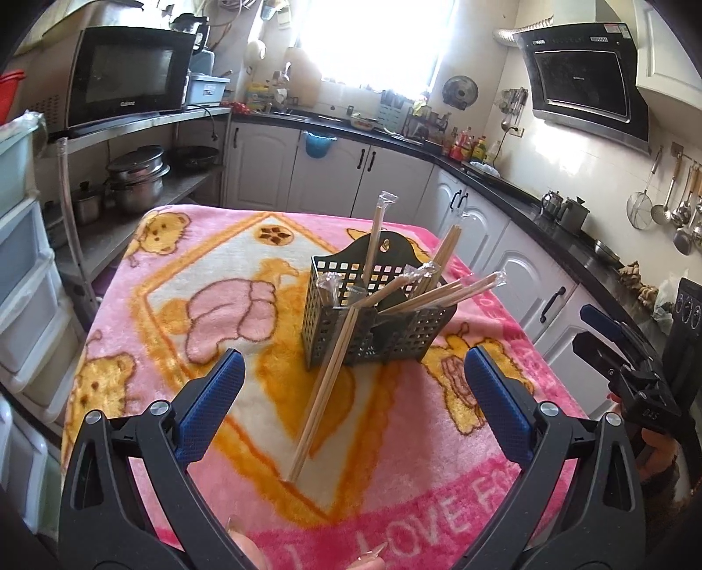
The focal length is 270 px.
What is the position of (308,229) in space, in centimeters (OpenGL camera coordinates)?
(-9.8, 11.8, -62.2)

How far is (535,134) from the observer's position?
1.257 metres

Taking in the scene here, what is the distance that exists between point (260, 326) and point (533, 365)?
50.3 centimetres

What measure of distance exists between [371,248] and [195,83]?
46.86 inches

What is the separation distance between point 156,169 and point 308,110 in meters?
1.373

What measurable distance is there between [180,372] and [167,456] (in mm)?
274

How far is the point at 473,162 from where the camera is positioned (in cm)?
143.6

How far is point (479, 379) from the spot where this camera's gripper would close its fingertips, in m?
0.064

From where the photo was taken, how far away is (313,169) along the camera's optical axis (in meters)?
1.480

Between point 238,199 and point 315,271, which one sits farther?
point 238,199

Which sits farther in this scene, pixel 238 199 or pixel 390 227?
pixel 238 199

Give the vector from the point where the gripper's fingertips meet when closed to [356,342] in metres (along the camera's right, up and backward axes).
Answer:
(0.008, -0.040, -0.187)

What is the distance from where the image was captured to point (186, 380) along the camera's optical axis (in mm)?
259

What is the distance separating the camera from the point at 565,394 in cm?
37.1

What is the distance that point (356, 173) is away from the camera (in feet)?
4.978

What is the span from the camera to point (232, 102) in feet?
3.838

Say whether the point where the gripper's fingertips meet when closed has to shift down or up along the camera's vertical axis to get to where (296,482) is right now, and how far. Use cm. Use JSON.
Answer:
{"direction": "down", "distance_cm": 16.4}

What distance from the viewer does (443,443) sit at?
0.895 ft

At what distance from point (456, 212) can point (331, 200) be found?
756mm

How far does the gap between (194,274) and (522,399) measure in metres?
0.461

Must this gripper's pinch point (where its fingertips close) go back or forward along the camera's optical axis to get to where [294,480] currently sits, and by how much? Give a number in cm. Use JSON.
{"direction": "forward", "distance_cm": 7.6}

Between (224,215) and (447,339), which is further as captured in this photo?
(224,215)

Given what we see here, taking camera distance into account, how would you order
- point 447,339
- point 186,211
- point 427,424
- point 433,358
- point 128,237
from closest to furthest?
point 427,424, point 433,358, point 447,339, point 186,211, point 128,237

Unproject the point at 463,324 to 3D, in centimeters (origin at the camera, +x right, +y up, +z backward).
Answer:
(20.6, -8.2, -46.1)

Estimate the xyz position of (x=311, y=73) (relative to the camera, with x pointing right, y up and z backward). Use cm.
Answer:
(-28.4, 150.4, -153.8)

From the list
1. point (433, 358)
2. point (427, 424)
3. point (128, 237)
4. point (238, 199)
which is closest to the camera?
point (427, 424)

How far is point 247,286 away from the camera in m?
0.414
